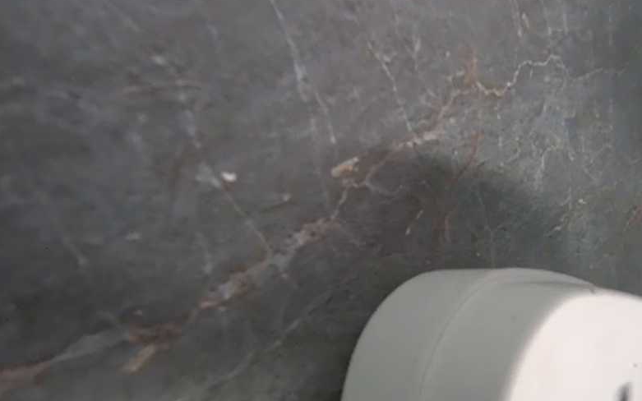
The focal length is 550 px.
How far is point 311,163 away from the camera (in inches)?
4.08

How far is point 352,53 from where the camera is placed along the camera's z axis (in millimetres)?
110

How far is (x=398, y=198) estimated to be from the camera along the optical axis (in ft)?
0.382

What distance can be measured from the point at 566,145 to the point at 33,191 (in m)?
0.138

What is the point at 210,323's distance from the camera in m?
0.091

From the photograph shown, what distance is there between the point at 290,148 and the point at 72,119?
0.033m

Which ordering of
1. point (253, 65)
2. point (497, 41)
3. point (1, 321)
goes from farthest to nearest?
point (497, 41) → point (253, 65) → point (1, 321)

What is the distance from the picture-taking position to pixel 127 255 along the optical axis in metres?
0.084

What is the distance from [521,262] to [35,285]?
0.371 ft

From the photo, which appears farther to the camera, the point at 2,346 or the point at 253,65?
the point at 253,65

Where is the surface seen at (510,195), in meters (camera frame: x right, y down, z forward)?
(0.051, -0.001, 0.142)

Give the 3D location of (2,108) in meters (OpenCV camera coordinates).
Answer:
(-0.036, -0.009, 0.076)

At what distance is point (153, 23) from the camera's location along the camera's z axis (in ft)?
0.290

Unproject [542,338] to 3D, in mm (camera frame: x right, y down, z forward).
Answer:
(37, 21, 85)

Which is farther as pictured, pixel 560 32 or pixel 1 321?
pixel 560 32

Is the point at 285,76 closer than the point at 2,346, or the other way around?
the point at 2,346

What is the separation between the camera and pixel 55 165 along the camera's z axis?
0.260 feet

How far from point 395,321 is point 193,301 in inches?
1.47

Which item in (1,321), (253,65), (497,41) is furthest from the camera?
(497,41)

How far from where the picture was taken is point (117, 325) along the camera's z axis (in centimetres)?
8.2

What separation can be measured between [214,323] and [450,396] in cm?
4.0

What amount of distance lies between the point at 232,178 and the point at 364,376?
0.041 m

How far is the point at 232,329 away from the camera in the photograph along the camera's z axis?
93 mm
